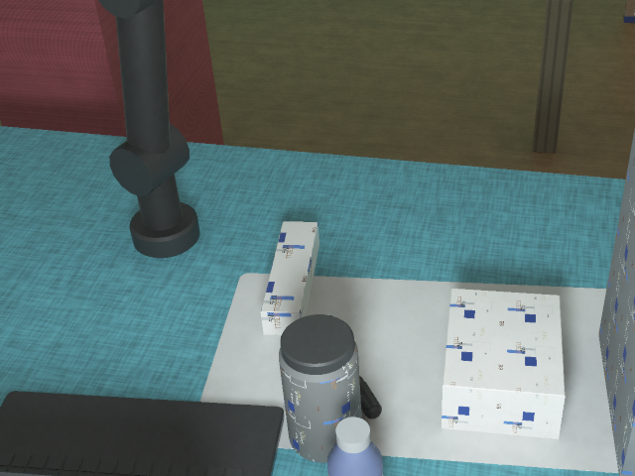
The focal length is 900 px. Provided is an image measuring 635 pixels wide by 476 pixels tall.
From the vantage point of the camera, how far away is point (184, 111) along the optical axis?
7.237ft

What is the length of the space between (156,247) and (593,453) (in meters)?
0.610

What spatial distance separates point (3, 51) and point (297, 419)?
4.199ft

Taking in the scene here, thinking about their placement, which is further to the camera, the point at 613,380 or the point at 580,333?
the point at 580,333

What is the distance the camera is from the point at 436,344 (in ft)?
3.466

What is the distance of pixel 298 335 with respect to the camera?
874mm

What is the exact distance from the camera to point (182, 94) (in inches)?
85.95

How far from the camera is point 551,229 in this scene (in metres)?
1.214

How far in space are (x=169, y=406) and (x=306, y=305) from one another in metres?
0.215

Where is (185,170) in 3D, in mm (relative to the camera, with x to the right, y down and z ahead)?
(-204, -105, 1389)

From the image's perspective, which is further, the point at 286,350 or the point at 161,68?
the point at 161,68

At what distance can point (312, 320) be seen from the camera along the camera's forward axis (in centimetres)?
89.0

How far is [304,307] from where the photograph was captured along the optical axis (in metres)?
1.091

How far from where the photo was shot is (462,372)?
92.8cm

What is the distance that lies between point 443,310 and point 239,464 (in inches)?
12.88

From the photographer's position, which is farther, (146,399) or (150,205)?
(150,205)

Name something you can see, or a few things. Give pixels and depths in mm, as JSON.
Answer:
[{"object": "jar", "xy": [318, 382], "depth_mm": 851}, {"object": "box", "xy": [290, 276], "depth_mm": 1112}]

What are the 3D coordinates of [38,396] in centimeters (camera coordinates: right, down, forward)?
(-31.5, 17.9, 101.6)
